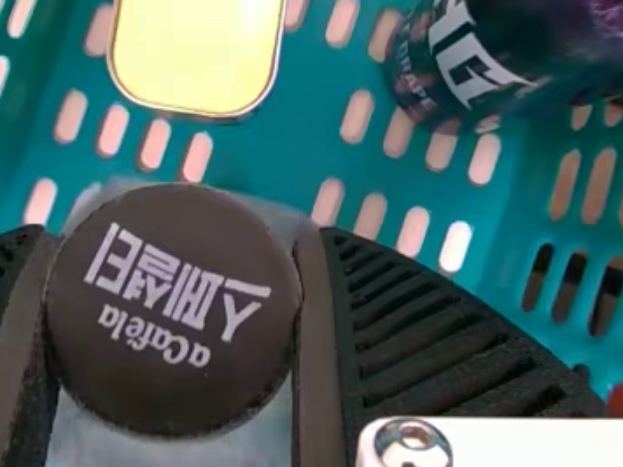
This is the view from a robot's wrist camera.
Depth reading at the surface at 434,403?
The distance between the lens and the surface at 434,403 is 8.6 centimeters.
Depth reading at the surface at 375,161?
The distance between the lens and the surface at 375,161 is 27.8 centimeters.
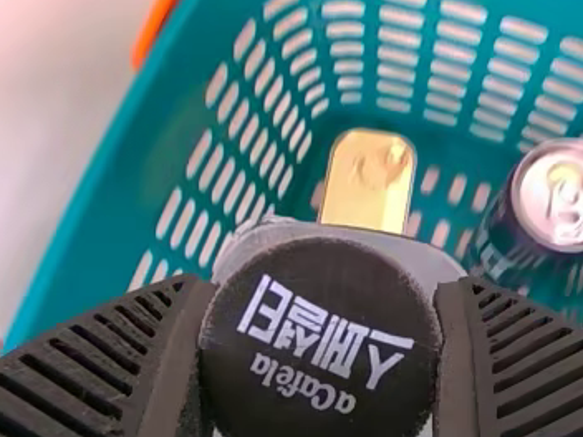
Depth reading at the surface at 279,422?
The distance between the lens and the surface at 279,422 is 10.2 centimeters.
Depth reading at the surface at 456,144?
The distance between the lens and the surface at 456,144 is 45.7 centimeters.
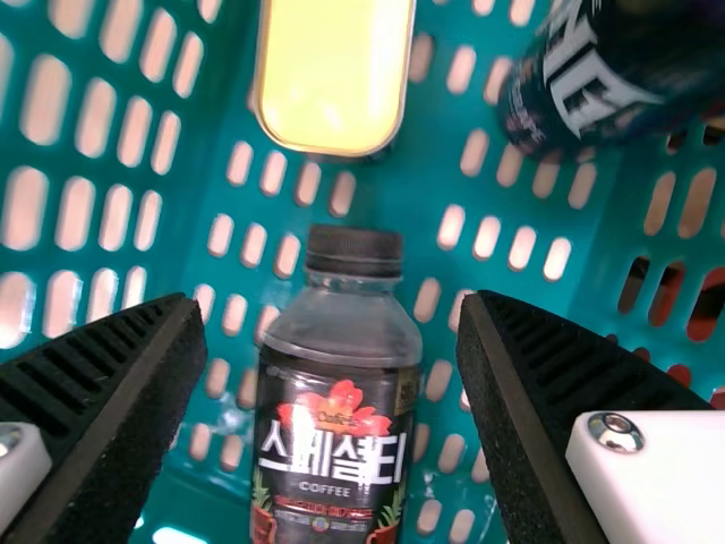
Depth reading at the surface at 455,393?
The distance between the lens and the surface at 455,393 is 22.4 centimeters.
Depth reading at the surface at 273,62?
The distance between the lens and the surface at 273,62 is 16.5 centimeters.
